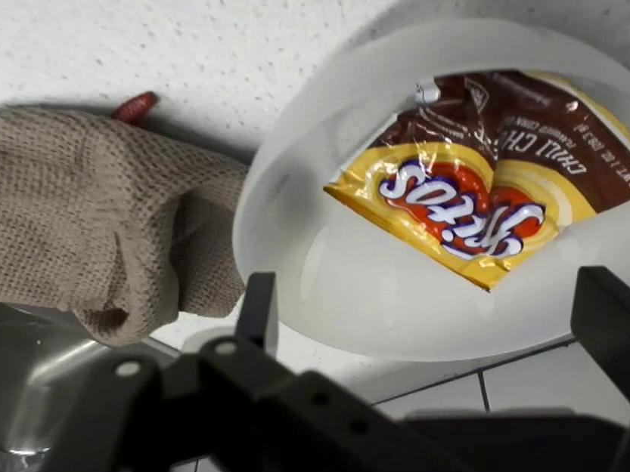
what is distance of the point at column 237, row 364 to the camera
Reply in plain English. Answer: Seen from the camera, the point at column 237, row 364 lies at a depth of 11.2 cm.
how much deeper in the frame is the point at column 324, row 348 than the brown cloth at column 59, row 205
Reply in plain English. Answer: Depth-wise, the point at column 324, row 348 exceeds the brown cloth at column 59, row 205 by 18.3 cm.
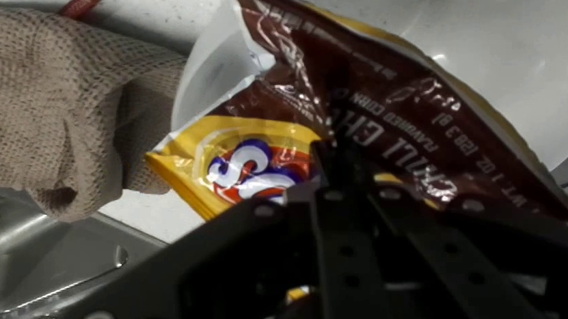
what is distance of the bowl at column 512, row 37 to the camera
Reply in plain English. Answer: Seen from the camera, the bowl at column 512, row 37 lies at a depth of 27.8 cm.
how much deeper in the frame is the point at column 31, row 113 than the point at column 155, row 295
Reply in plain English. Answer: Depth-wise, the point at column 31, row 113 exceeds the point at column 155, row 295 by 19.2 cm.
